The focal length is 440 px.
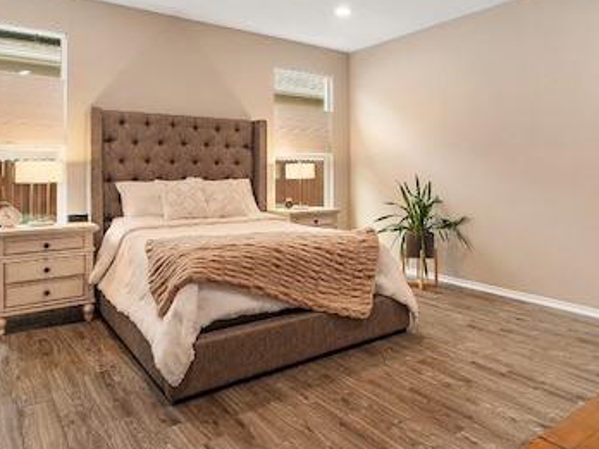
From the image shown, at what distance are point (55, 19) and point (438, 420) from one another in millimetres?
4209

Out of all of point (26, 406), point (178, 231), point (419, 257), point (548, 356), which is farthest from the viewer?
point (419, 257)

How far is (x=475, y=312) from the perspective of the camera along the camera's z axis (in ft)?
12.5

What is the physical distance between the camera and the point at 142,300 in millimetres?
2766

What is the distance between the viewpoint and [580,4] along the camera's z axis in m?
3.46

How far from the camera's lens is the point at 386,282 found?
3.16m

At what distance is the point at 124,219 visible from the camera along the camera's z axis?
12.9 feet

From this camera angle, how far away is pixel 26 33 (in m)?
3.73

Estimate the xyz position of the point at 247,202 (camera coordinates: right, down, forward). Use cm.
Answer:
(-51, -25, 443)

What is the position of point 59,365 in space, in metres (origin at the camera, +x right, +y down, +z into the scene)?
(-1.46, 0.84, 2.87)

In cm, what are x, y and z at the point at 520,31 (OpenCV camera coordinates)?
(205, -179, 388)

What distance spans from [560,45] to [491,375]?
2.84m

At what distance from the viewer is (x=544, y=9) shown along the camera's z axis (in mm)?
3690

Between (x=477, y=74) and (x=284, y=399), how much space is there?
3563 mm

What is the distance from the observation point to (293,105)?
5328 millimetres

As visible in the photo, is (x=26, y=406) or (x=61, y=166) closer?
(x=26, y=406)

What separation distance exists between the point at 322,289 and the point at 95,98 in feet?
9.23

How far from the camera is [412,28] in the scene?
4.72m

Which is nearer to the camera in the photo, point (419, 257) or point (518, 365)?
point (518, 365)

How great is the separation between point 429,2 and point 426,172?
5.84 ft

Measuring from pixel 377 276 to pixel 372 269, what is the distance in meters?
0.11

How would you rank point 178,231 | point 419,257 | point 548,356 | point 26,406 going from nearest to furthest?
point 26,406 < point 548,356 < point 178,231 < point 419,257

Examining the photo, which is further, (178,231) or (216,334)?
(178,231)
